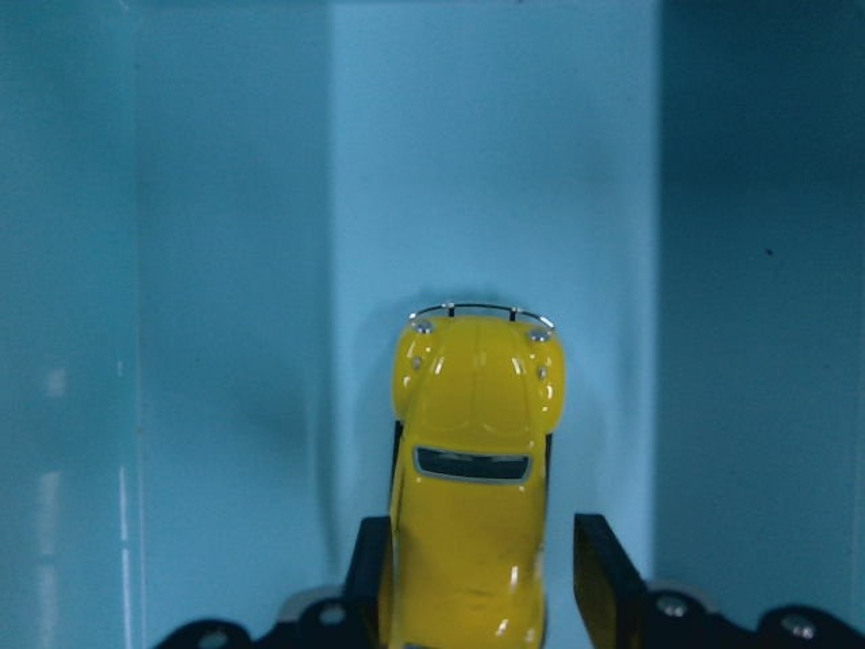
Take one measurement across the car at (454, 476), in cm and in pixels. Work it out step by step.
Real size ≈ 3.8 cm
Edges: (393, 475), (547, 478)
Size in pixels = √((547 − 393)² + (478 − 475)²) = 154 px
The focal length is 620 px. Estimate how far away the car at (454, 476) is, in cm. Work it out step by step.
Distance from the camera = focal length × real size ÷ size in pixels = 620 × 3.8 ÷ 154 = 15.3 cm
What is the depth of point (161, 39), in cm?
18.8
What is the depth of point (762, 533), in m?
0.18
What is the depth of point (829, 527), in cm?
18.2
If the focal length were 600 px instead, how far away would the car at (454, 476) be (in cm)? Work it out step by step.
Distance from the camera = focal length × real size ÷ size in pixels = 600 × 3.8 ÷ 154 = 14.8 cm
